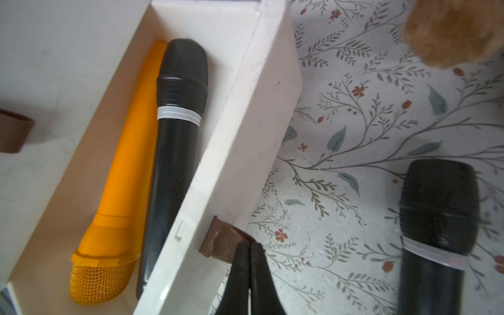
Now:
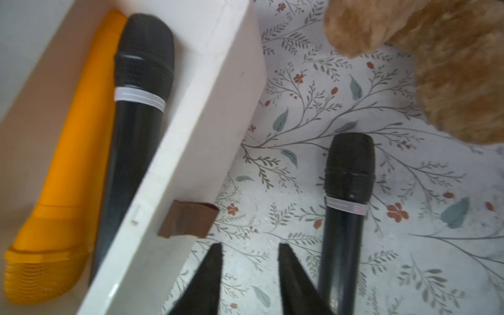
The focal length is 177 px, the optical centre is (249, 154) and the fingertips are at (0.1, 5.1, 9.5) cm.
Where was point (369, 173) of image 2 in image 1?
[471, 215]
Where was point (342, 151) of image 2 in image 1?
[428, 183]
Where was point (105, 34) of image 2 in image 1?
[151, 61]
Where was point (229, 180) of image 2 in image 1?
[277, 203]
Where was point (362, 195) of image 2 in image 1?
[462, 244]
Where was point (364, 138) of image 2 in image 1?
[461, 168]
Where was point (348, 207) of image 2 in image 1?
[440, 257]
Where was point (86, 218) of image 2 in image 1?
[134, 227]
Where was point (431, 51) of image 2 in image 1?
out of view
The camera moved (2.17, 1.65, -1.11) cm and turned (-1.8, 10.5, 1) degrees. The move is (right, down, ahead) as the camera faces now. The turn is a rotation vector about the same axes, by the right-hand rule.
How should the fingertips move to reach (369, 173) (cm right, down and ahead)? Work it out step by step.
Same point in image 1: (471, 215)
Lens distortion: small
Without the rotation = (471, 215) rotated by (1.8, -10.5, -1) degrees = (402, 196)
Parallax in x = 402 - 369 = 33 px
Pixels from centre = 402 - 249 = 153 px
Depth = (focal length * move right - pixels from centre * move ahead) / parallax = (177 * 2.17 - 153 * (-1.11)) / 33 = (384.09 - (-169.83)) / 33 = 553.92 / 33 = 16.8 cm
Right of the camera = (x - centre x) * depth / focal length = (369 - 249) * 16.8 / 177 = 11.4 cm
Down from the camera = (y - centre y) * depth / focal length = (173 - 154) * 16.8 / 177 = 1.8 cm
From the fingertips = (right, down, depth) - fingertips = (11.4, 1.8, 16.8) - (0.1, 5.1, 9.5) = (11.3, -3.3, 7.3) cm
If I closed now, would that point be between the fingertips? no
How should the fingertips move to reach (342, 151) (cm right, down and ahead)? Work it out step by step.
Same point in image 1: (428, 183)
Lens distortion: small
Without the rotation = (428, 183) rotated by (1.8, -10.5, -1) degrees = (372, 171)
Parallax in x = 372 - 342 = 30 px
Pixels from centre = 372 - 249 = 123 px
Depth = (focal length * move right - pixels from centre * move ahead) / parallax = (177 * 2.17 - 123 * (-1.11)) / 30 = (384.09 - (-136.53)) / 30 = 520.62 / 30 = 17.4 cm
Right of the camera = (x - centre x) * depth / focal length = (342 - 249) * 17.4 / 177 = 9.1 cm
Down from the camera = (y - centre y) * depth / focal length = (151 - 154) * 17.4 / 177 = -0.3 cm
From the fingertips = (right, down, depth) - fingertips = (9.1, -0.3, 17.4) - (0.1, 5.1, 9.5) = (9.0, -5.4, 7.9) cm
If I closed now, would that point be between the fingertips? no
